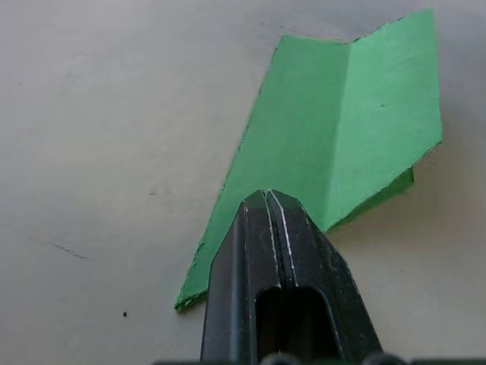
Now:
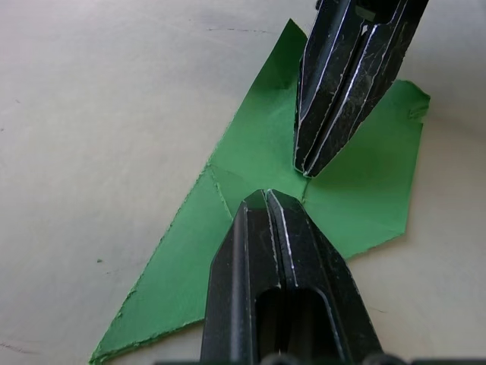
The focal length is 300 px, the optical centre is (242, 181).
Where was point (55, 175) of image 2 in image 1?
[115, 123]
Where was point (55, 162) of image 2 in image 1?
[115, 112]
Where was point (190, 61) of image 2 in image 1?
[240, 51]
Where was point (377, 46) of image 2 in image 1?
moved
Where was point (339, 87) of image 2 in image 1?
moved
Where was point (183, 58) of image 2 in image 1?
[234, 48]
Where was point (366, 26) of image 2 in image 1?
moved
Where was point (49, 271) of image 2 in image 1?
[105, 199]
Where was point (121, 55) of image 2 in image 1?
[180, 36]
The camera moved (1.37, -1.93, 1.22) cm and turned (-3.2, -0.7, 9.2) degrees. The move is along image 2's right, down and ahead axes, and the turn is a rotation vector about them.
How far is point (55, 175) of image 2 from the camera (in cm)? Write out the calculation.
Match in image 1: (115, 123)
Lens distortion: small
With the camera's turn undone = (115, 123) rotated by (3.2, 0.7, -9.2) degrees = (109, 127)
Disparity in x = 109 - 55 = 54 px
Pixels from centre = 109 - 242 = -133 px
Depth = (focal length · move right - pixels from centre · move ahead) / disparity = (300 · 1.37 - (-133) · 1.22) / 54 = (411 - (-162.26)) / 54 = 573.26 / 54 = 10.6 cm
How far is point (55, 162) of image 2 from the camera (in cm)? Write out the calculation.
Match in image 1: (115, 112)
Lens distortion: small
With the camera's turn undone = (115, 112) rotated by (3.2, 0.7, -9.2) degrees = (107, 116)
Disparity in x = 107 - 55 = 52 px
Pixels from centre = 107 - 242 = -135 px
Depth = (focal length · move right - pixels from centre · move ahead) / disparity = (300 · 1.37 - (-135) · 1.22) / 52 = (411 - (-164.7)) / 52 = 575.7 / 52 = 11.1 cm
